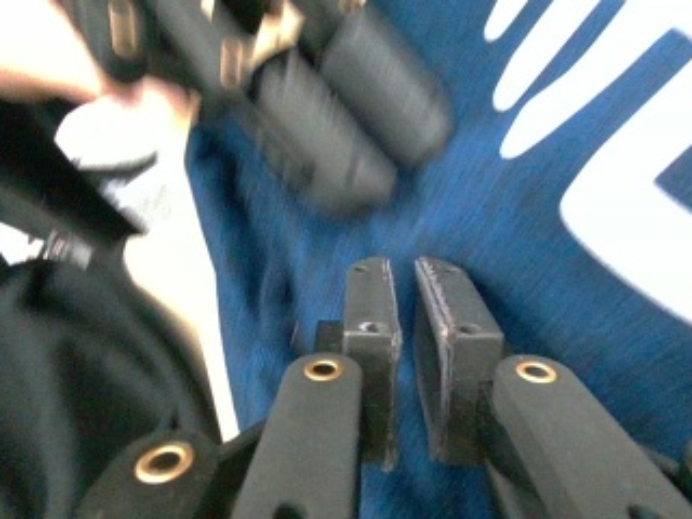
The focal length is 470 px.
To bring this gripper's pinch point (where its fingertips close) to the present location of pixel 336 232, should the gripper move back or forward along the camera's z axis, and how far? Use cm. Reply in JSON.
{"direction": "forward", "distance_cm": 3.0}

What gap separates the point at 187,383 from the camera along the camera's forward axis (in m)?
0.26

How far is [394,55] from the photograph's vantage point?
4.87 inches

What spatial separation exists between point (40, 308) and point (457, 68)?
285mm

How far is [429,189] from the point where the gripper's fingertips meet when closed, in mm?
41

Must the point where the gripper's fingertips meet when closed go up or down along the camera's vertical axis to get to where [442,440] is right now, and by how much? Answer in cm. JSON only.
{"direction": "down", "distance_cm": 2.1}

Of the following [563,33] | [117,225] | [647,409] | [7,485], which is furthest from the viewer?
[117,225]

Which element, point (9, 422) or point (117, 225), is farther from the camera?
point (117, 225)

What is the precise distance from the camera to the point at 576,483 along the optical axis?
0.145ft

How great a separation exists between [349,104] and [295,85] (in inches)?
1.10

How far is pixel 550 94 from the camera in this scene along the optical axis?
122mm

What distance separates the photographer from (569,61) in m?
0.12

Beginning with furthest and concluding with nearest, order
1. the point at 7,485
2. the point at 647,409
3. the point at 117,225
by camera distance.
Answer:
the point at 117,225 → the point at 7,485 → the point at 647,409

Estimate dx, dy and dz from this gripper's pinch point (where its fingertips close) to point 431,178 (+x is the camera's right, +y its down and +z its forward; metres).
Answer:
(0.015, -0.031, 0.028)

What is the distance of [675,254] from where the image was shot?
90 millimetres

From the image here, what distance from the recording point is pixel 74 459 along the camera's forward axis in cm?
22.3

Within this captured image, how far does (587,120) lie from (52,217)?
18.51 inches

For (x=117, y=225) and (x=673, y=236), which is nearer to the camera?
(x=673, y=236)

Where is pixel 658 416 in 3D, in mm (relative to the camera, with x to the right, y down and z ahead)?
(51, 26, 75)

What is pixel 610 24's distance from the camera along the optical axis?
114mm

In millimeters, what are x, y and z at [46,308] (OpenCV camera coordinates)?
(-188, 31, 296)

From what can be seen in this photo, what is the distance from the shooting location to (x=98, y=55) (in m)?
0.10

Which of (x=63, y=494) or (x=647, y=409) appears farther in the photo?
(x=63, y=494)

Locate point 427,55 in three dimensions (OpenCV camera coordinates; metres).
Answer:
(0.025, -0.064, 0.147)
